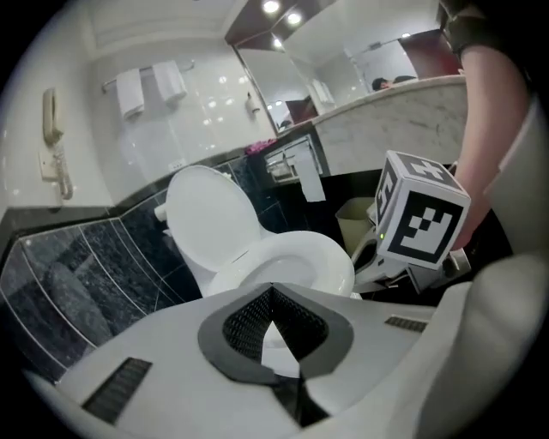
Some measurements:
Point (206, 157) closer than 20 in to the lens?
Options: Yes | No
No
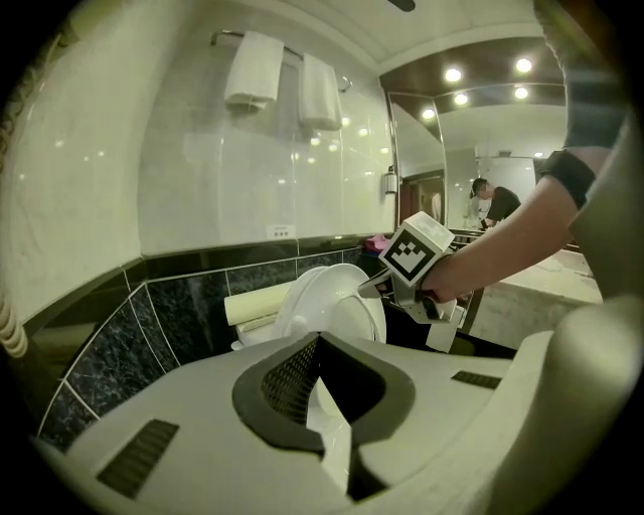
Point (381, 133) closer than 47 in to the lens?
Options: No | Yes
Yes
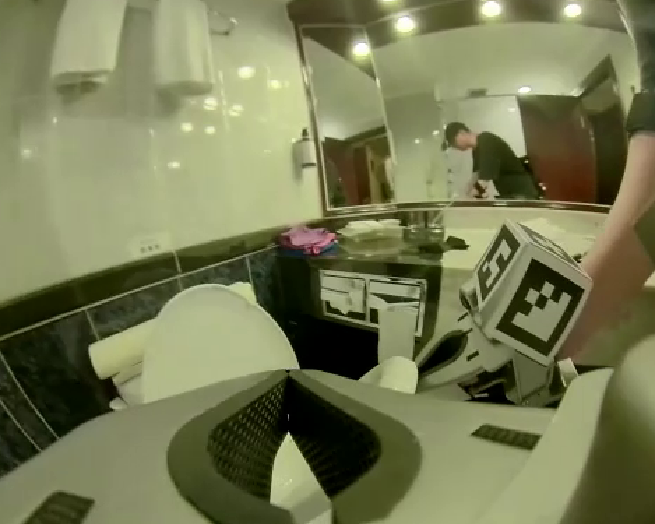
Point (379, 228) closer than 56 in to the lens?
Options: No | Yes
Yes
